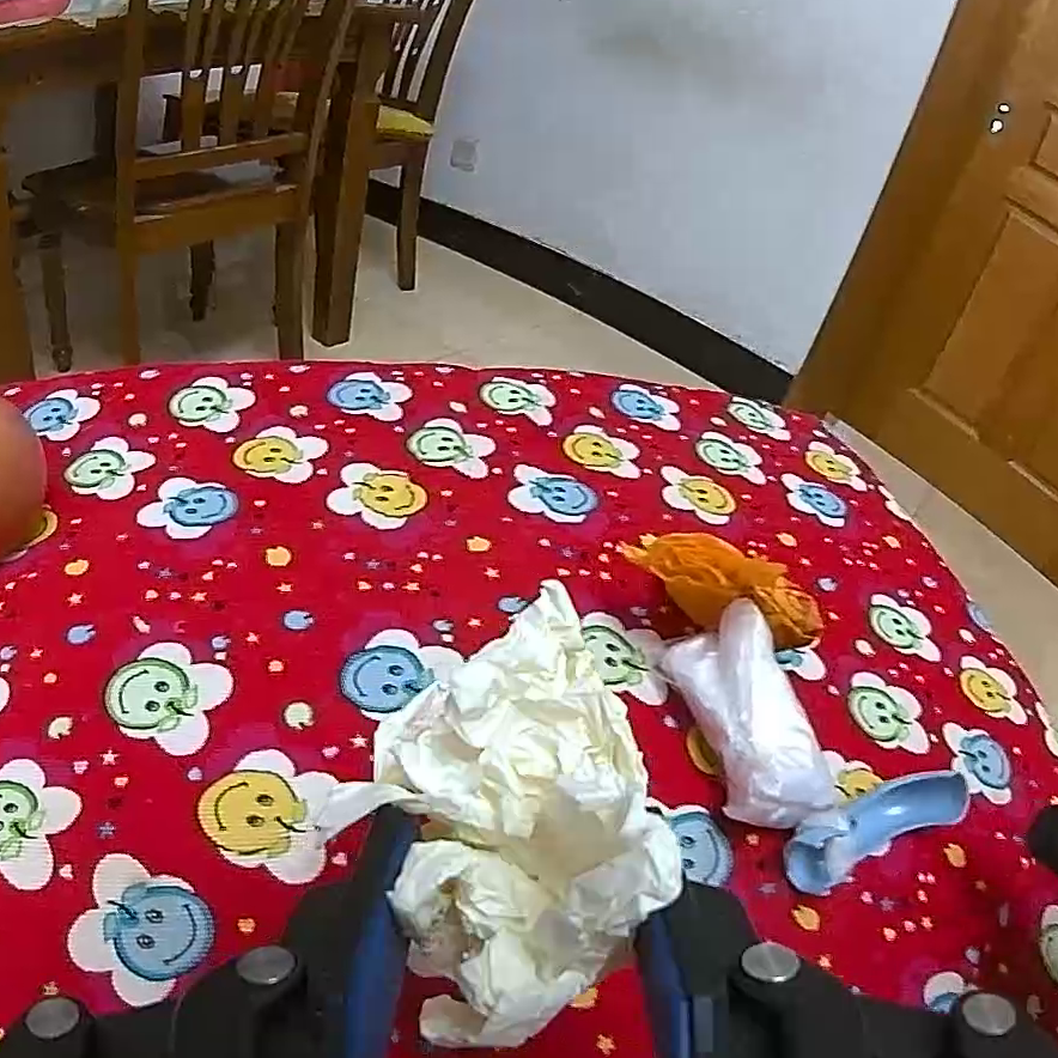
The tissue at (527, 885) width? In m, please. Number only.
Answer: 0.036
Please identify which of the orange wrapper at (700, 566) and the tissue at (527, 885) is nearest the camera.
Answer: tissue
